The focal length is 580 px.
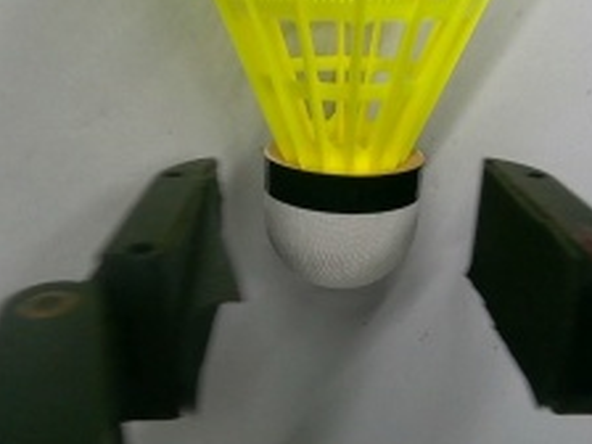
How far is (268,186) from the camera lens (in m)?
0.087

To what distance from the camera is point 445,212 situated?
11.6 cm

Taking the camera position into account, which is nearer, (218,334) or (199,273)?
(199,273)

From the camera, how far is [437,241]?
0.384 feet

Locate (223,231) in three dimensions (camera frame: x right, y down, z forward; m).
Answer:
(-0.014, 0.002, 0.109)

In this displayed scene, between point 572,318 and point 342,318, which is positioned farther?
point 342,318

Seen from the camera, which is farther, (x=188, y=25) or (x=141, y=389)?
(x=188, y=25)

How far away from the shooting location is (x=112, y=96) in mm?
106

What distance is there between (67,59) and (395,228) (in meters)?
0.065

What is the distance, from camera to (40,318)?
6.8 centimetres

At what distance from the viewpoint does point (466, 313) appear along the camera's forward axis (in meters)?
0.120

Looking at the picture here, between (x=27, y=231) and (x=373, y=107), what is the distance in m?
0.067

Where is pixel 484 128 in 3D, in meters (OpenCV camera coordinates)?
(0.038, -0.019, 0.115)

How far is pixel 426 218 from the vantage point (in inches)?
4.57

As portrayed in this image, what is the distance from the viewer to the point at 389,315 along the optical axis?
0.118 m

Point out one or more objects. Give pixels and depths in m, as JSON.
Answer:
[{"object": "shuttlecock", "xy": [344, 122], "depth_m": 0.081}]

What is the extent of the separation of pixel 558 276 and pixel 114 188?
0.253ft

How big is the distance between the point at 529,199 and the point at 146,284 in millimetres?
55
